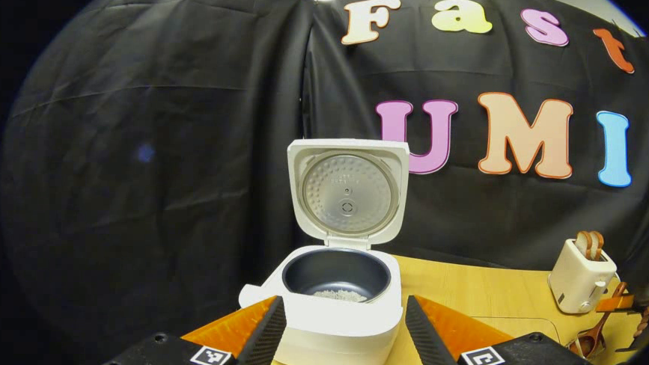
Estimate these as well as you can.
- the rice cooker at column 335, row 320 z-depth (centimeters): 23
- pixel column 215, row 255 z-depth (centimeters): 66
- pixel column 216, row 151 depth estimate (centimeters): 66
